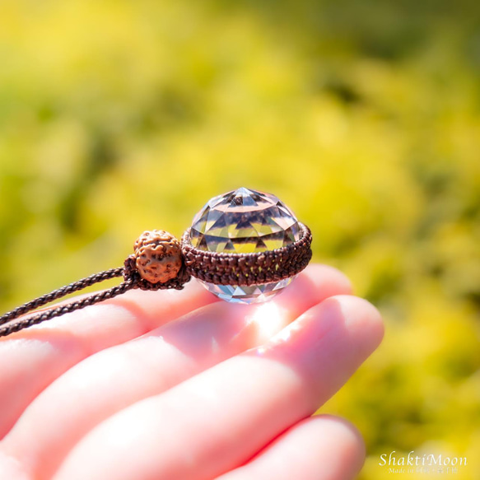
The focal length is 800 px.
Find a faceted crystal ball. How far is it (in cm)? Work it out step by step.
Position in the image: (244, 235)
Opposite edges: (241, 188), (249, 302)
Size in pixels = √((249 - 241)² + (302 - 188)²) = 114 px
Real size ≈ 2.0 cm
Distance = focal length × real size / size in pixels = 800 × 2.0 / 114 = 14.0 cm
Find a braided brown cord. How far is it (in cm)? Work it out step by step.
Position in the image: (248, 263)
Opposite edges: (187, 266), (310, 258)
Size in pixels = √((310 - 187)² + (266 - 258)²) = 123 px
Real size ≈ 2.1 cm
Distance = focal length × real size / size in pixels = 800 × 2.1 / 123 = 13.7 cm
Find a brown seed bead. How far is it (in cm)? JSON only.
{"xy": [157, 256], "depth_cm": 14.1}
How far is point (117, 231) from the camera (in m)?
0.18
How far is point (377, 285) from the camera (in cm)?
17.7
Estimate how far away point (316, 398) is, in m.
0.13
